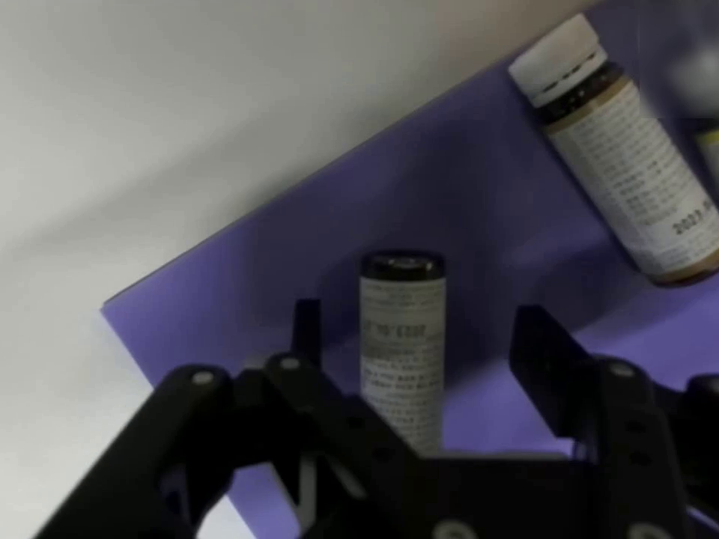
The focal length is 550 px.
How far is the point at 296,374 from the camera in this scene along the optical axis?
11.8 cm

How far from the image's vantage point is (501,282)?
0.578 feet

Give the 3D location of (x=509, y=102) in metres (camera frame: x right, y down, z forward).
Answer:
(0.044, -0.049, 0.166)

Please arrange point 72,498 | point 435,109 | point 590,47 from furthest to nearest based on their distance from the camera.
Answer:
point 435,109, point 590,47, point 72,498

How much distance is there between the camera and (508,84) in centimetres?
16.5

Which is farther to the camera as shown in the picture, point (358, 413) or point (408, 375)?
point (408, 375)

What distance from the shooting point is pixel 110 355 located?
0.17 meters

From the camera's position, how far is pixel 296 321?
0.15 meters

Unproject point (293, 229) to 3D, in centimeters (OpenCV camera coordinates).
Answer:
(-2.0, -1.2, 16.7)

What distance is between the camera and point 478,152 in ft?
0.55

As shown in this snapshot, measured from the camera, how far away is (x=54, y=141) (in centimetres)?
15.7

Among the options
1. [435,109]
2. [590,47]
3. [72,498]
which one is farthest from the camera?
[435,109]

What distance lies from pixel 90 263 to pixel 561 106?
0.14 m

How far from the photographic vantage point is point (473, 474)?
0.09m

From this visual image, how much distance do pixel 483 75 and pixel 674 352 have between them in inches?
4.22

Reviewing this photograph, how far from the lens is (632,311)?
18.0 centimetres

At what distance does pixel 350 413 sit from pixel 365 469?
0.01 m

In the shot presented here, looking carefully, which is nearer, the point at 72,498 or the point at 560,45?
the point at 72,498

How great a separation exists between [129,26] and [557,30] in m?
0.12

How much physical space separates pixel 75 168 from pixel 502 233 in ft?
0.43

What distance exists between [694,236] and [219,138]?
5.27 inches

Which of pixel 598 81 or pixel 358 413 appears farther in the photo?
pixel 598 81

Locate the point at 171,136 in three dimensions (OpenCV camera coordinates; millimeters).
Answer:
(-56, -40, 160)
